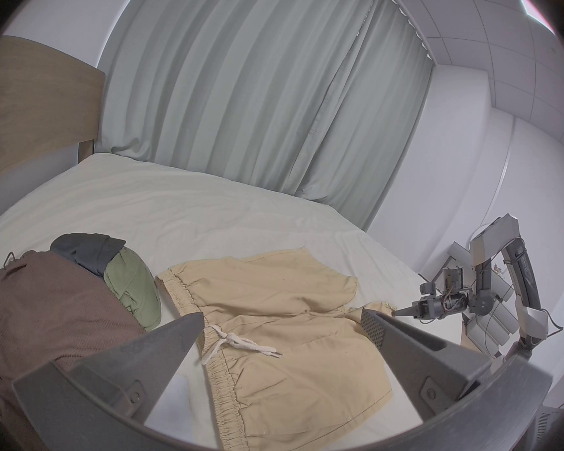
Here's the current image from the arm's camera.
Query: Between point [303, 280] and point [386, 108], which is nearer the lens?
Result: point [303, 280]
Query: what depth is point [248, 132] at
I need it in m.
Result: 1.034
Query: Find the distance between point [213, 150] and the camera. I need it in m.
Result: 1.014
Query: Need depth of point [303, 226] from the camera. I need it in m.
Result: 0.824
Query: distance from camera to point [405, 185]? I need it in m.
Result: 1.772
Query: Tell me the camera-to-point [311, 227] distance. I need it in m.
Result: 0.870
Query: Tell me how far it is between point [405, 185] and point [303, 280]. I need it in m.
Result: 2.105
